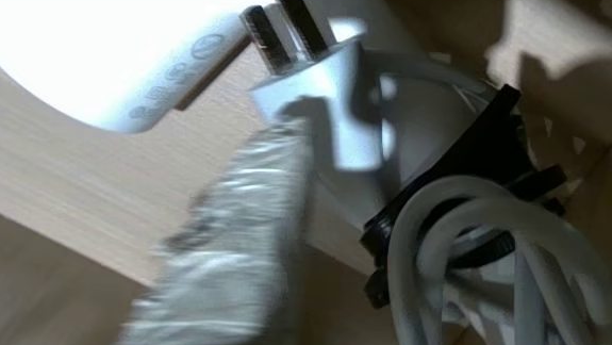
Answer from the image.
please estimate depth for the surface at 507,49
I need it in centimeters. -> Approximately 29.9 centimetres.
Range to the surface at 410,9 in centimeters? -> Approximately 29.3 centimetres.
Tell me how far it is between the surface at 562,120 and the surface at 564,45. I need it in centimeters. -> Approximately 3.6 centimetres.
